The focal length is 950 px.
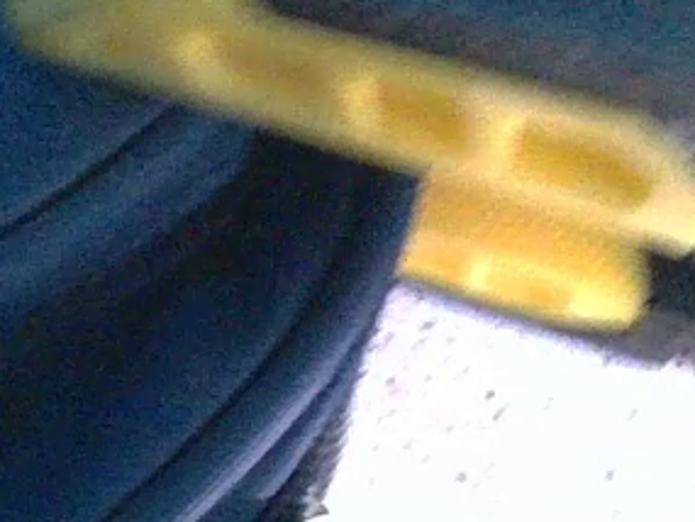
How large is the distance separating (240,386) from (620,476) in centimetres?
19.6

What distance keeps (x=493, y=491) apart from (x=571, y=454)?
0.026 m

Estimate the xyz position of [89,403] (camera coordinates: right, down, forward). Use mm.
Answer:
(-21, 11, 73)

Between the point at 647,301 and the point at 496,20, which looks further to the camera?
the point at 647,301

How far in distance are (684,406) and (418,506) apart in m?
0.090

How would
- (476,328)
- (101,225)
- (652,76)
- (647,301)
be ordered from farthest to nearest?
(476,328)
(647,301)
(101,225)
(652,76)

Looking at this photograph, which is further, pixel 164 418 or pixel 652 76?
pixel 164 418

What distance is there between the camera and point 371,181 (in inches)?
3.43

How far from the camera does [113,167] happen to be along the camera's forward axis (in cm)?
7.3

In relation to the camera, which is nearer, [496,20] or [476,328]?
[496,20]

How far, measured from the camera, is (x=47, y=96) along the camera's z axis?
0.078 metres

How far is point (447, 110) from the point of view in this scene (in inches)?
2.52

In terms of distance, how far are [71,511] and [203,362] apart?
0.051ft

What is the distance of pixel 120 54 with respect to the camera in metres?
0.074

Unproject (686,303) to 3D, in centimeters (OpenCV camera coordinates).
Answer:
(3.3, 0.4, 9.5)

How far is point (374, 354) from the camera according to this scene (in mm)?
216

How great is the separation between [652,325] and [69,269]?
0.194 feet

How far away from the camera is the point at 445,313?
22.6 cm

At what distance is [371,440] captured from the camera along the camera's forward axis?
214mm

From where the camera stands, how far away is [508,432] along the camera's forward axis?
0.764ft

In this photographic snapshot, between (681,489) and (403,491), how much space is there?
0.293 ft

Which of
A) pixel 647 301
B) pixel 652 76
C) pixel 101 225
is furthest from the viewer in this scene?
pixel 647 301

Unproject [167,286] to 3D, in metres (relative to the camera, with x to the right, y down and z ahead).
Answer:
(-0.015, 0.002, 0.078)
